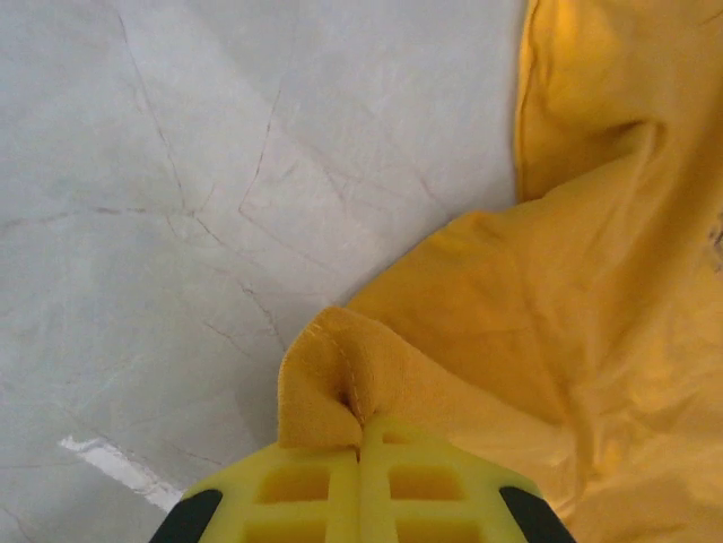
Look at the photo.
(1) How far back from the lens is the spot at pixel (131, 136)? Answer in a sentence.
Solution: Seen from the camera, the spot at pixel (131, 136) lies at a depth of 4.6 inches.
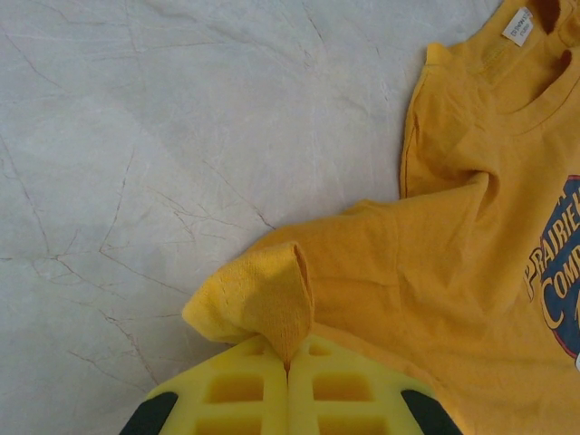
(2) How far back from the lens is the spot at pixel (161, 294)? Answer in a sentence.
Solution: Seen from the camera, the spot at pixel (161, 294) lies at a depth of 5.3 inches.
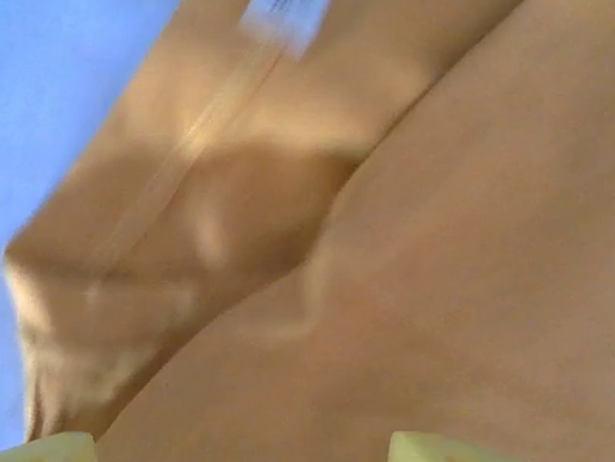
(3) How far back from the lens is the spot at pixel (436, 284)? Answer in a sentence.
Solution: Seen from the camera, the spot at pixel (436, 284) lies at a depth of 7.0 inches.
